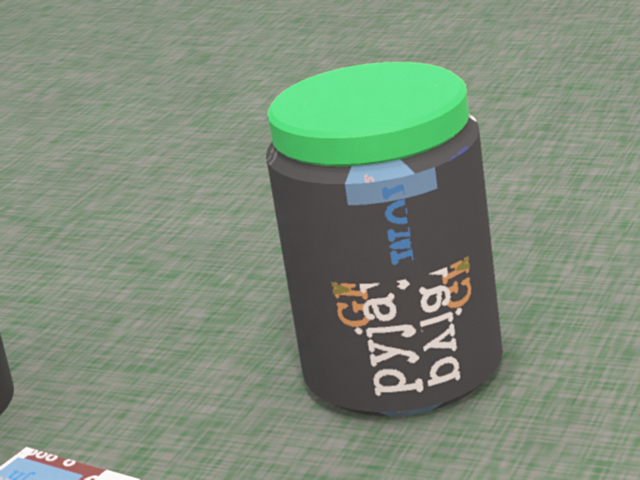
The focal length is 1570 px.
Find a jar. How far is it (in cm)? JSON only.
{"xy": [385, 237], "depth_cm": 62.4}
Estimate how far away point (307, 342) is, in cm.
66.9
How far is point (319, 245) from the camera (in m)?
0.64
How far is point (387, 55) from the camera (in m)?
1.10
